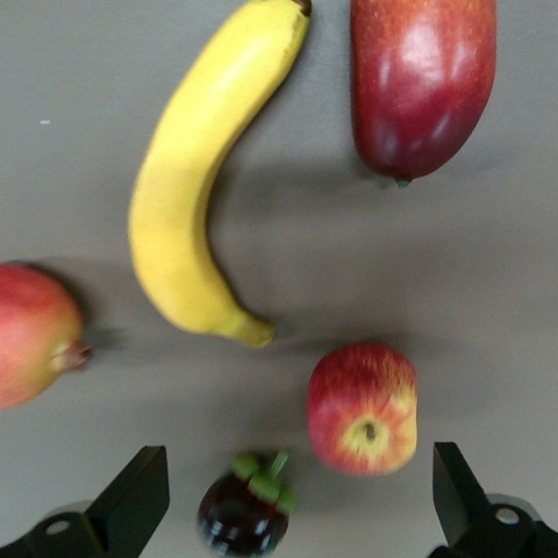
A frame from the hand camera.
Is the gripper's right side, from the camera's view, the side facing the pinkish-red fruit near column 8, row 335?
no

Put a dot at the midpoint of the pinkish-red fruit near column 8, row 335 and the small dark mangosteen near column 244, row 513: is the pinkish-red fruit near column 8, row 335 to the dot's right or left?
left

